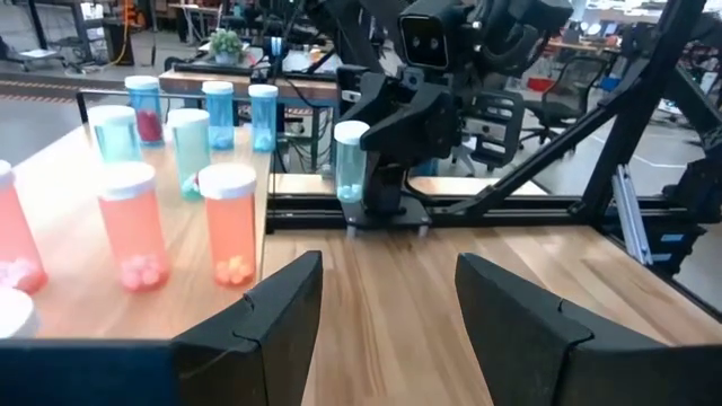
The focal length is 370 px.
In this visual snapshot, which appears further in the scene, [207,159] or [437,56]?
[437,56]

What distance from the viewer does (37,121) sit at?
292.7 centimetres

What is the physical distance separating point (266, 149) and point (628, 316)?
1.484 ft

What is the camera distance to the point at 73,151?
32.0 cm

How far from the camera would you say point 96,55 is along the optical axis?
4418 mm

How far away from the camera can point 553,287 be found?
1.500 feet

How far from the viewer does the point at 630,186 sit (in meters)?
0.555

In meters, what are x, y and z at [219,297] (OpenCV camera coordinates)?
(-0.073, 0.046, 0.186)

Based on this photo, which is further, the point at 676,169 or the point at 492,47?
the point at 676,169

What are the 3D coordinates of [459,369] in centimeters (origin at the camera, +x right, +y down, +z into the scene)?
(8.9, 15.0, 33.5)

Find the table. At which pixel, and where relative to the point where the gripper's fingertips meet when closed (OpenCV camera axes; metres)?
(384, 305), offset (0.012, 0.089, 0.290)

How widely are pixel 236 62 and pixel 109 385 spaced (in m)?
1.690

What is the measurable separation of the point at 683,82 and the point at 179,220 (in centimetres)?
66.7

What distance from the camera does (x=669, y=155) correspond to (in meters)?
3.470

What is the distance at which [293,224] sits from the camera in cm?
51.1

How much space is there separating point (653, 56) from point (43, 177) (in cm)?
68.5

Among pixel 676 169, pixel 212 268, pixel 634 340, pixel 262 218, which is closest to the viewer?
pixel 634 340

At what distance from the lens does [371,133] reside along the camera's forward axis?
0.286m
